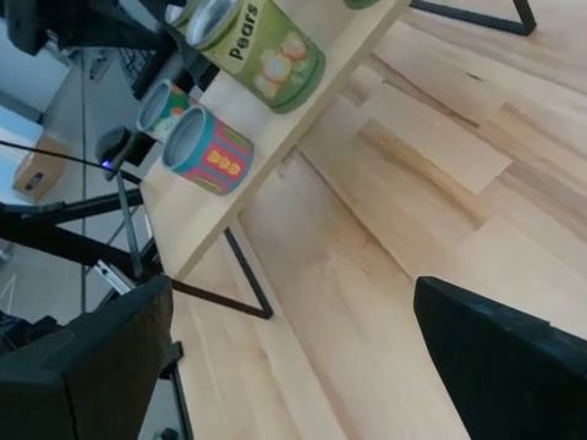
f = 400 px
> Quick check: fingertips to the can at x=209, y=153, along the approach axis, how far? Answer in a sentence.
That'd be 243 mm.
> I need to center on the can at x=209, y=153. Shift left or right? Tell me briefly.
Should be left.
